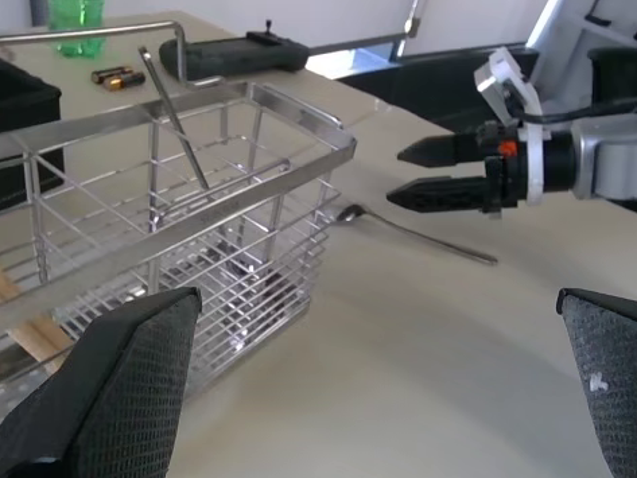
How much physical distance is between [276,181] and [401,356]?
166 millimetres

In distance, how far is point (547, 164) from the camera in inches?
15.54

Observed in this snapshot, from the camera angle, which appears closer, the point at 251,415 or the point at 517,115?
the point at 251,415

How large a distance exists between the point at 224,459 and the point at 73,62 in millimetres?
543

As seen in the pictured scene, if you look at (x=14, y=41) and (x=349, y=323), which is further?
(x=349, y=323)

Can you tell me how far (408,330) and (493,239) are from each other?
18.0 centimetres

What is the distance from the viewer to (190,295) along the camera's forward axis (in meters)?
0.10

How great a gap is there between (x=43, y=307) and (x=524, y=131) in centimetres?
34.6

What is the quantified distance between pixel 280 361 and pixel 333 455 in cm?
7.0

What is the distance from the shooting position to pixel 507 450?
30.9 centimetres

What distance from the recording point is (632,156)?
0.37 meters

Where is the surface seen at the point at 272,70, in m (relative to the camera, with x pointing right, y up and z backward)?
(-0.064, 0.238, -0.772)

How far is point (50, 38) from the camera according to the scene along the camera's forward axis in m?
0.22

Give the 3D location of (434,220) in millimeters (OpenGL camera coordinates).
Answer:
(111, 18, -513)

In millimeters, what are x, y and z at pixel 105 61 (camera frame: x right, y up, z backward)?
(-256, 214, -661)

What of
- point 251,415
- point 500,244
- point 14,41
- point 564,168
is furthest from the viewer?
point 500,244

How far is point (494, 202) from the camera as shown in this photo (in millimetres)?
398

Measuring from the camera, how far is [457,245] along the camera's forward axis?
48.4cm

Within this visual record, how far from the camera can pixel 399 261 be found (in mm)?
447

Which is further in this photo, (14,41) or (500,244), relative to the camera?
(500,244)

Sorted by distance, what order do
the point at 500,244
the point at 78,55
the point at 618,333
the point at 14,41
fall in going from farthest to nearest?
the point at 78,55, the point at 500,244, the point at 14,41, the point at 618,333

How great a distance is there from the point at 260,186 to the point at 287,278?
0.12 meters

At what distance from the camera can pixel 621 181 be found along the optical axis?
38.0 centimetres
